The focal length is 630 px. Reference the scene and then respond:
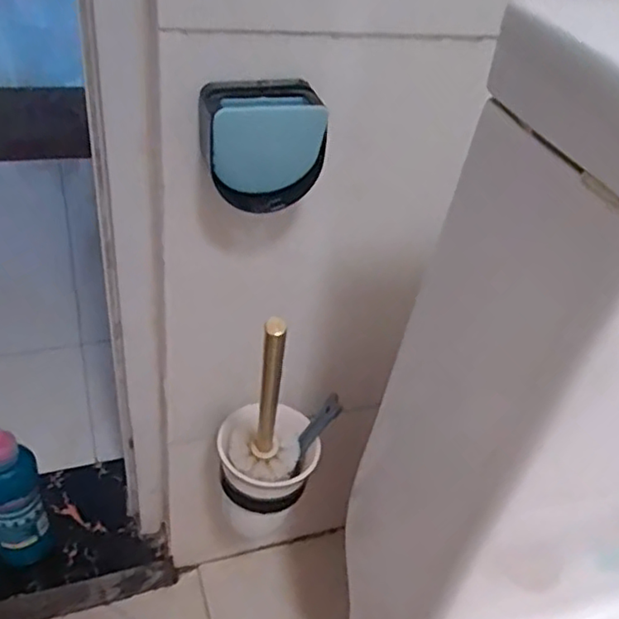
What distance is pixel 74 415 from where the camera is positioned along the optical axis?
1098 mm

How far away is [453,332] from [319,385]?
337 millimetres

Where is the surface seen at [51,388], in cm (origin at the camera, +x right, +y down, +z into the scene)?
(-44.4, 13.6, 109.1)

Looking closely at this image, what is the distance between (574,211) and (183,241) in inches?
13.83

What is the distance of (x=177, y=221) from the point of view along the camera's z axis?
53.1cm

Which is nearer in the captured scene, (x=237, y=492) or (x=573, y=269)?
(x=573, y=269)

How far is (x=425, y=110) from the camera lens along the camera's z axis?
0.527 meters

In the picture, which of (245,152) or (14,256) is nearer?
(245,152)

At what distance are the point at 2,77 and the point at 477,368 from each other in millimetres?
2411

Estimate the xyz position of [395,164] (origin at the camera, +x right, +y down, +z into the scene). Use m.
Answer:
(0.075, -0.127, 0.552)

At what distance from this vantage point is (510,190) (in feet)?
1.033

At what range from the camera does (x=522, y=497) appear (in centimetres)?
53.6

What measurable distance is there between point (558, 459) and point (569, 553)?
3.08 inches

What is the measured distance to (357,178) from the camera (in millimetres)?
552

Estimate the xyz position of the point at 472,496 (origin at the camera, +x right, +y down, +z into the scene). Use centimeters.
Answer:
(9.4, 10.8, 36.4)

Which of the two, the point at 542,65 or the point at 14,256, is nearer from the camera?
the point at 542,65

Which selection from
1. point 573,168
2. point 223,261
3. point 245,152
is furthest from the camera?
point 223,261

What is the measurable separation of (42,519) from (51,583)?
8.9 cm

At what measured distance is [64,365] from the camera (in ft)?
3.549

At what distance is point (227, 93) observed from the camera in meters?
0.446

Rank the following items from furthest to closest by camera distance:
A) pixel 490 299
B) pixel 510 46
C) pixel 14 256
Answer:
pixel 14 256 → pixel 490 299 → pixel 510 46

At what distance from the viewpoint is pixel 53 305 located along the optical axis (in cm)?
160.5

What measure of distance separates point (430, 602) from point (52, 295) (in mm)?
1395
